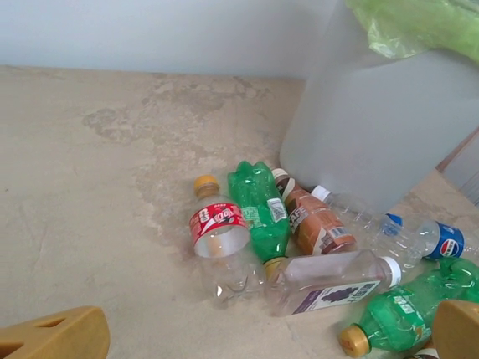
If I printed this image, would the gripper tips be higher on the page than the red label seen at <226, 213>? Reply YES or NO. NO.
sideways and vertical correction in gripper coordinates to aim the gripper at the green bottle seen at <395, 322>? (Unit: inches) Go 5.3 inches right and 7.7 inches down.
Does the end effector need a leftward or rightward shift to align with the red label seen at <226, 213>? Left, as far as I can tell.
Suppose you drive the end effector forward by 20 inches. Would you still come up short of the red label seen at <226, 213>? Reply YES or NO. NO
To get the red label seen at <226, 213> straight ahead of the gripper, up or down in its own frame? Go down.
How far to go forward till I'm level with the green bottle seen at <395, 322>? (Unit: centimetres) About 18.1 centimetres along the axis.
